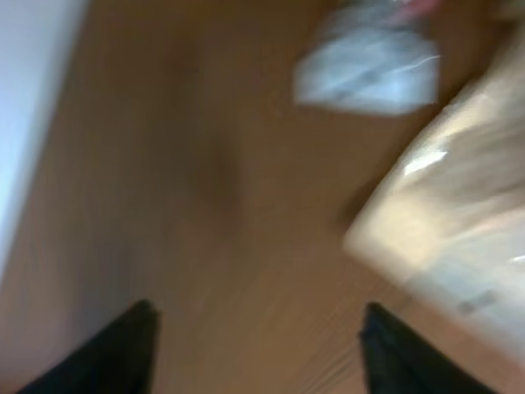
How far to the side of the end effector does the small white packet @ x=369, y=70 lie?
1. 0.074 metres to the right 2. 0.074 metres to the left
1.
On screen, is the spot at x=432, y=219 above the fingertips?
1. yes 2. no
1.
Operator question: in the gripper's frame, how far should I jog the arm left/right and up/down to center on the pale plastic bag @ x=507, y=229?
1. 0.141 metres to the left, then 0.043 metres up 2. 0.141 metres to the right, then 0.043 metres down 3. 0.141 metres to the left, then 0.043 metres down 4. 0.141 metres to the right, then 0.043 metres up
2.
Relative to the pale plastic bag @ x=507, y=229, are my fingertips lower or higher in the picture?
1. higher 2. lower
2.
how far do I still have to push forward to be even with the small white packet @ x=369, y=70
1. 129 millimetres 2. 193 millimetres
2.
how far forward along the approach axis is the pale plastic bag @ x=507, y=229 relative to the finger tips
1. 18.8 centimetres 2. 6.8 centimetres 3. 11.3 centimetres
3.
